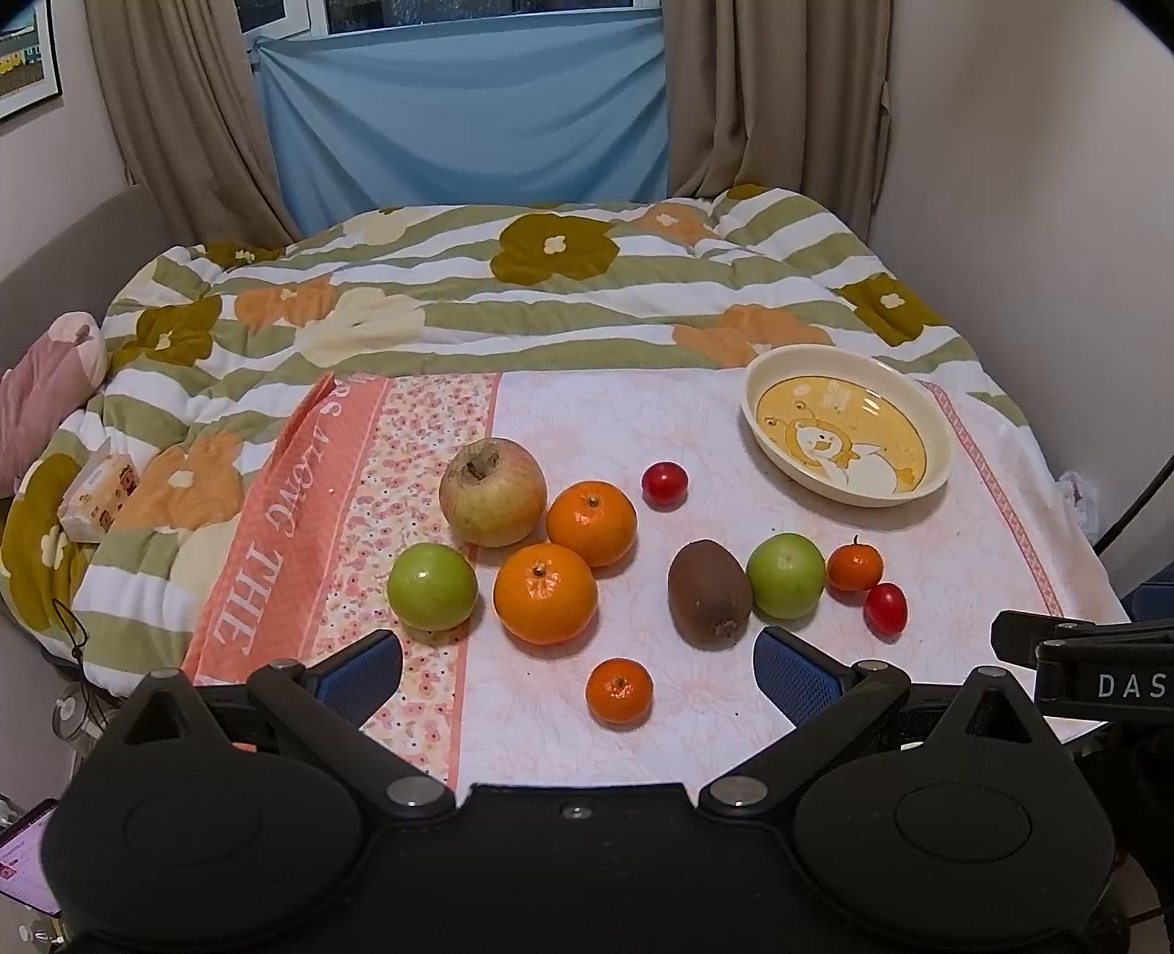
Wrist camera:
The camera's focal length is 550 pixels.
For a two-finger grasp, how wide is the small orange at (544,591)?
roughly 6.2 cm
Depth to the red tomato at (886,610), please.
It's about 31.6 cm away.
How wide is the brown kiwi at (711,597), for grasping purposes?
It's about 5.1 cm across.
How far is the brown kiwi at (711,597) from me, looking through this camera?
Maybe 31.5 cm.
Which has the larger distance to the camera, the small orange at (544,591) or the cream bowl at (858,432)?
That would be the cream bowl.
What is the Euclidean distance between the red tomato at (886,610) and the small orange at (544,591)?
roughly 22.4 cm
